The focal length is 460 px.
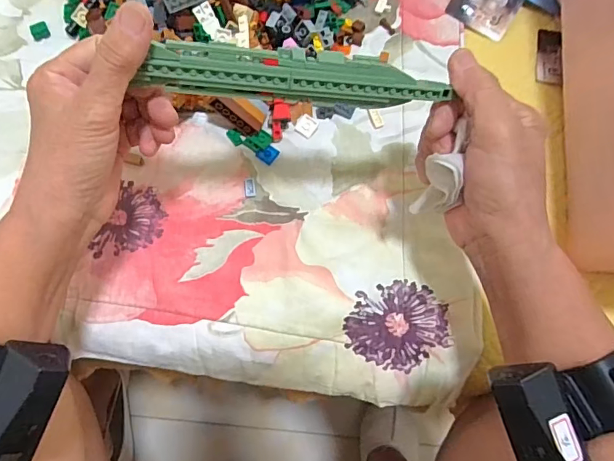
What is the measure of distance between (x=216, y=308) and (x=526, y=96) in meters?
0.341

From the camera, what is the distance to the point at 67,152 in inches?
9.05

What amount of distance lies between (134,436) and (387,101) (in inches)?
27.84

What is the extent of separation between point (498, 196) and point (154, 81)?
209 millimetres

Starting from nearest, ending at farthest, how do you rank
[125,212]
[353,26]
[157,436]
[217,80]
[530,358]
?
[217,80] → [530,358] → [125,212] → [353,26] → [157,436]

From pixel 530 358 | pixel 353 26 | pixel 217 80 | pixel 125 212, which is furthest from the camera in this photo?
pixel 353 26

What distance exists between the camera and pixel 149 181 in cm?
38.7

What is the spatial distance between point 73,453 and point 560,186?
0.455m

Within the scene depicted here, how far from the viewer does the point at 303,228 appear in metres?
0.387

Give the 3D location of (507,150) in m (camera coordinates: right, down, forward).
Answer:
(0.112, -0.046, 0.282)

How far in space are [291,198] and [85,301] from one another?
190mm

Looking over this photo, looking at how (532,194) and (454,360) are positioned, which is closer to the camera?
(532,194)

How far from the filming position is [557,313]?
28.2 centimetres

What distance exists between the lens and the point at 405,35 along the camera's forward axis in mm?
450

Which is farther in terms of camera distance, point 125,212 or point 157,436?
point 157,436

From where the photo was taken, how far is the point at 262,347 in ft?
1.220

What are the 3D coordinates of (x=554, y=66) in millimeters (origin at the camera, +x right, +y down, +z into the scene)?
(223, -151, 456)

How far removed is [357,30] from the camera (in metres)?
0.444

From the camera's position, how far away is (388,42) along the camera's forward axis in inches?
17.58

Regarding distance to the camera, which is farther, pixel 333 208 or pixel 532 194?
pixel 333 208

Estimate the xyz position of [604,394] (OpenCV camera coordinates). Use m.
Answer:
(0.157, 0.088, 0.271)

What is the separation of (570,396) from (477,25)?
0.342m

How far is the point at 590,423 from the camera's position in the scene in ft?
0.885
